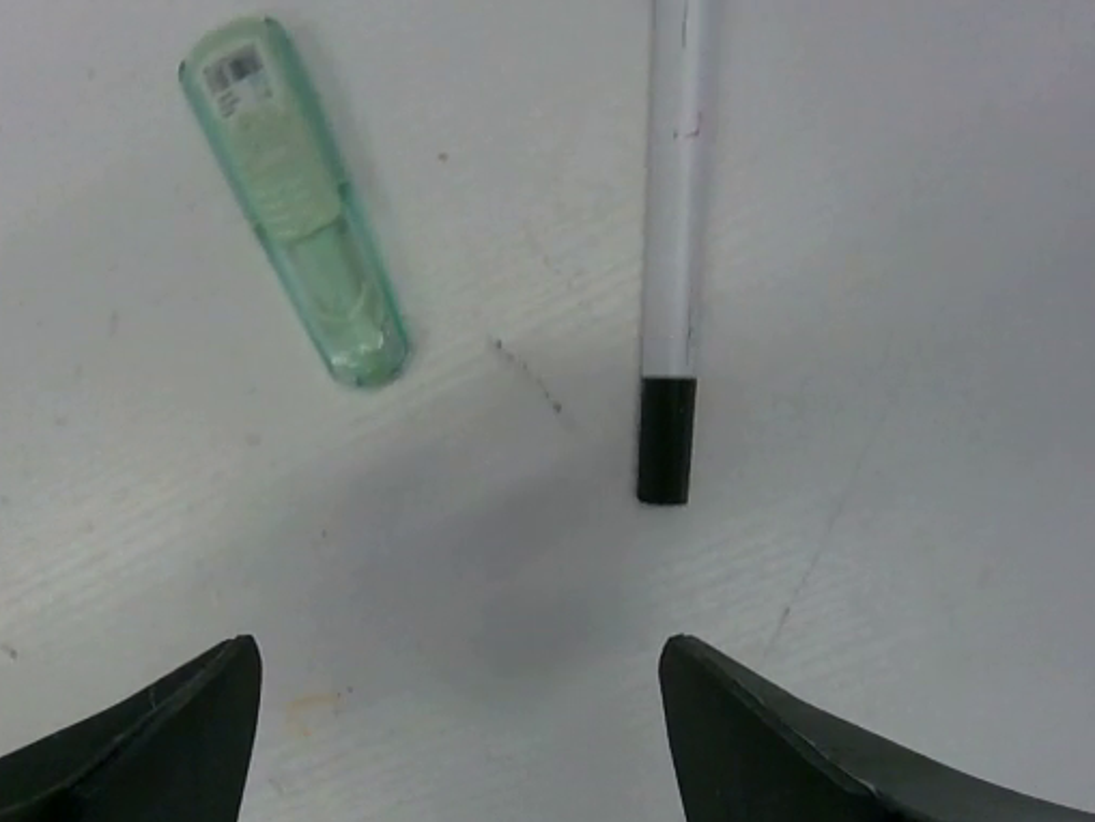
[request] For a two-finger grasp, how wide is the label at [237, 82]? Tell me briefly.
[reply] For the label at [237, 82], the width is 0.5 inches.
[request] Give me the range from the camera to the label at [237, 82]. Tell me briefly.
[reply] The camera sees the label at [237, 82] at a depth of 7.5 inches.
